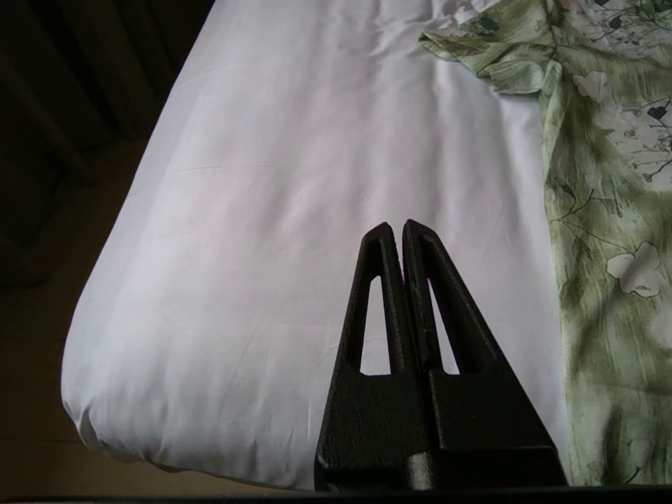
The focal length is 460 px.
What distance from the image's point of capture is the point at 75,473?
0.937m

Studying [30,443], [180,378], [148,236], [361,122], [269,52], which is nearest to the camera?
[180,378]

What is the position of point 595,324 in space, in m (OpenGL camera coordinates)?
(0.176, -0.049, -0.301)

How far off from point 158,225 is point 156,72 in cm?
150.5

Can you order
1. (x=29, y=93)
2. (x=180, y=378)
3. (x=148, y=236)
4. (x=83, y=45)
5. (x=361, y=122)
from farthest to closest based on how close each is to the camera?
(x=83, y=45)
(x=29, y=93)
(x=361, y=122)
(x=148, y=236)
(x=180, y=378)

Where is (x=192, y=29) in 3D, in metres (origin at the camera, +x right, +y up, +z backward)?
(-0.547, 0.853, -1.784)

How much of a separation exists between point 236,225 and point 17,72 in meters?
1.063

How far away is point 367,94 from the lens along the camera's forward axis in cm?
46.8

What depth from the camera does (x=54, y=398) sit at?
3.404 feet

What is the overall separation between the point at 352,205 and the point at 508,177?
0.455ft

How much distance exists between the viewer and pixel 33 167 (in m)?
1.236

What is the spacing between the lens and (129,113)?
5.041 feet

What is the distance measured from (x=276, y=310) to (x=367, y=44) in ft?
1.137

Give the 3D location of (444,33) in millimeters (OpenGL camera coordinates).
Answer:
(124, 251, -523)

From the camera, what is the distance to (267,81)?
0.484m

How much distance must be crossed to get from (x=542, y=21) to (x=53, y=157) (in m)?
1.280

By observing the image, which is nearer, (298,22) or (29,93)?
(298,22)

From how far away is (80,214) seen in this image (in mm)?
1385

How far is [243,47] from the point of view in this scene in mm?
525

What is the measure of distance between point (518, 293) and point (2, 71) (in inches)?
48.11

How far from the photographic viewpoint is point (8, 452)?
3.191ft

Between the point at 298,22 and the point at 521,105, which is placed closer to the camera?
the point at 521,105

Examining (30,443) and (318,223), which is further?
(30,443)
